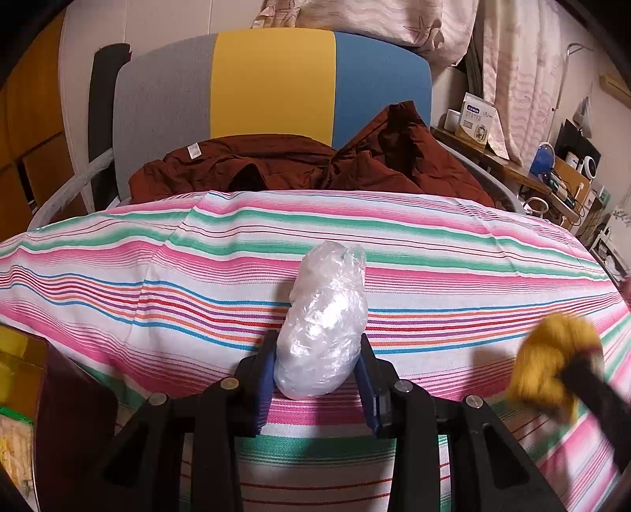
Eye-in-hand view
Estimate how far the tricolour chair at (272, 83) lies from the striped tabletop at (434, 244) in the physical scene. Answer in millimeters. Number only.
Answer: 674
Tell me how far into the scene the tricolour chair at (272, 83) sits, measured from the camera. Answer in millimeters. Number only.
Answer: 541
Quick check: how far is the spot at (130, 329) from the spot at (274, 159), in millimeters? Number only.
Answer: 620
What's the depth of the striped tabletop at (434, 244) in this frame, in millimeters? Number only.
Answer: 211
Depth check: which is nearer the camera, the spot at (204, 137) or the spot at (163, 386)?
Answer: spot at (163, 386)
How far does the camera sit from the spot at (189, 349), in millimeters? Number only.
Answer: 109
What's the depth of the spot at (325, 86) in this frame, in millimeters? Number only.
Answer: 571
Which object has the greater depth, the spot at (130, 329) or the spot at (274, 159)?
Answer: spot at (274, 159)
